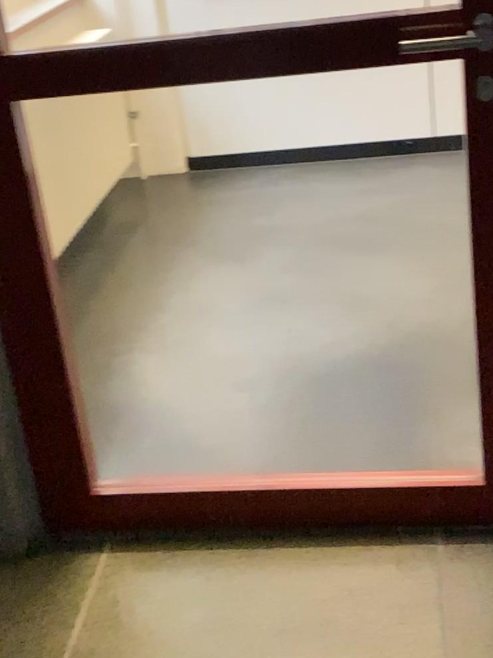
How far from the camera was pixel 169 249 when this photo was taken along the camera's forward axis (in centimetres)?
398

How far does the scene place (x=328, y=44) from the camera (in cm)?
186

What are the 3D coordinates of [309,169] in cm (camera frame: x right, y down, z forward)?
(28, -70, 464)

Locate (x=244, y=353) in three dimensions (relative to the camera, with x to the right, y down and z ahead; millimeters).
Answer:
(-6, 73, 3175)

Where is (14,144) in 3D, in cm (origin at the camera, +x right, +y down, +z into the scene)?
(-46, -37, 209)

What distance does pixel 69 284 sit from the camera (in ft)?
12.3

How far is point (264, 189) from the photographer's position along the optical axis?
450 cm

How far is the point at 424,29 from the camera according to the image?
1848 millimetres

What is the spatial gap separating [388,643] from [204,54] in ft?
3.72

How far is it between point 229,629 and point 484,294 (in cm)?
81

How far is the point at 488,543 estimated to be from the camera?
7.44ft

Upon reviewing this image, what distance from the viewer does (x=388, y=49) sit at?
1.86m

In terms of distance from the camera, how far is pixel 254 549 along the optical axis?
2.34m

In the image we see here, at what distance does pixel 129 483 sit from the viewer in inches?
100
